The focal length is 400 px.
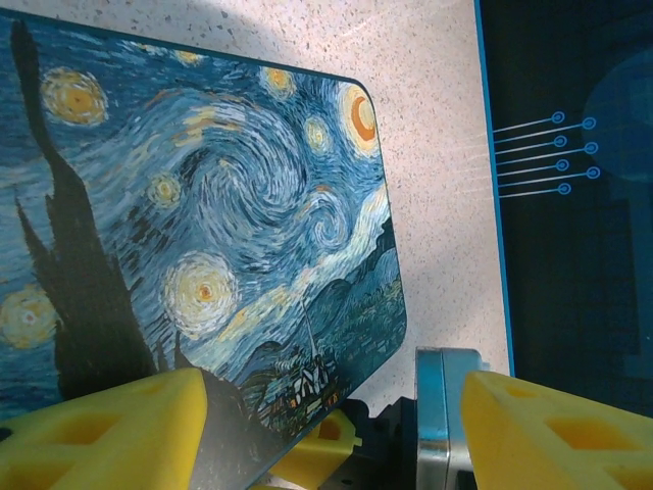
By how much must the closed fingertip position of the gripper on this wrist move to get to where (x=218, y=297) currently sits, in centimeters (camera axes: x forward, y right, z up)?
(1.9, -3.2, 1.9)

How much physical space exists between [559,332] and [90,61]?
721mm

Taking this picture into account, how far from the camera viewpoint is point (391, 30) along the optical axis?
1.234ft

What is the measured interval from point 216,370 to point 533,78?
0.697 meters

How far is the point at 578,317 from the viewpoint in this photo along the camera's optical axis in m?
0.619

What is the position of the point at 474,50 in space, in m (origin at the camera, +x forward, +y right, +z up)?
(0.593, 0.224, 0.292)

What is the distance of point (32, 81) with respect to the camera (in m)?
0.079

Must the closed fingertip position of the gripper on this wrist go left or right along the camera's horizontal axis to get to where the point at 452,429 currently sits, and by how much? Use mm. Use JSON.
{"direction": "right", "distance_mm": 37}

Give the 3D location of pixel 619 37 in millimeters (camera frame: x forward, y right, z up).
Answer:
(557, 415, 293)

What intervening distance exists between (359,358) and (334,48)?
0.776ft

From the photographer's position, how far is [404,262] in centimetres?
36.6

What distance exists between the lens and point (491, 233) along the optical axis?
593 mm

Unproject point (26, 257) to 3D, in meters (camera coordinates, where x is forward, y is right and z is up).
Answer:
(0.077, -0.059, -0.003)

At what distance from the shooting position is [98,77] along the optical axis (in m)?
0.089

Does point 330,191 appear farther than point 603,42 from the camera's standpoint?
No

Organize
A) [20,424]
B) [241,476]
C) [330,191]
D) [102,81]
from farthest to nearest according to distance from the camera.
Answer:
[330,191]
[241,476]
[102,81]
[20,424]

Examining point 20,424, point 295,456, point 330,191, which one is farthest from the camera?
point 295,456

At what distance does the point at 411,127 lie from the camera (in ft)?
1.302

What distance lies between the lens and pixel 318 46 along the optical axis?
0.929ft

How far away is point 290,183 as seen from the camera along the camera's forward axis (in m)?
0.138

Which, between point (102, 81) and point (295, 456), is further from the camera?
point (295, 456)

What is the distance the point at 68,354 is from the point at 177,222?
0.127 feet

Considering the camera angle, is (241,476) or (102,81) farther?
(241,476)

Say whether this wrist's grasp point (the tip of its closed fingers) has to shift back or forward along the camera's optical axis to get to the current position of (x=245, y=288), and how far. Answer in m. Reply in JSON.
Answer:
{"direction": "forward", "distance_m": 0.027}

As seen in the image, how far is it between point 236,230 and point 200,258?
15 mm

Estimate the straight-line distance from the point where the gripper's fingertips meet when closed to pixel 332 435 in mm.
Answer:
102

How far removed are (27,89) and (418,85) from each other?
398 millimetres
